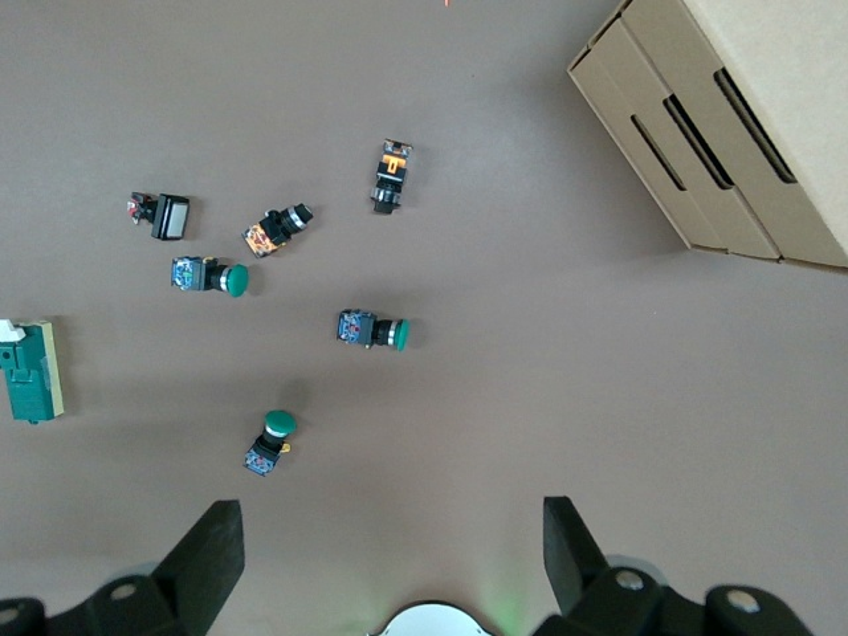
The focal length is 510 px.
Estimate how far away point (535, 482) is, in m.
0.647
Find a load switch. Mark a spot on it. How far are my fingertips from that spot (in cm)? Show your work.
Where the fingertips would meet: pixel (393, 506), depth ≈ 16.4 cm
Load switch: pixel (29, 371), depth ≈ 60.5 cm
Forward = object depth - fingertip depth = 60.5 - 16.4 = 44.1 cm
Right of the fingertips ≈ -46.3 cm
Down from the fingertips ≈ 0.2 cm
Straight-line distance = sqrt(forward^2 + right^2 + down^2) = sqrt(44.1^2 + (-46.3)^2 + 0.2^2) = 63.9 cm
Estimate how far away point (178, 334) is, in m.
0.626
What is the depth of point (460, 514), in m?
0.661
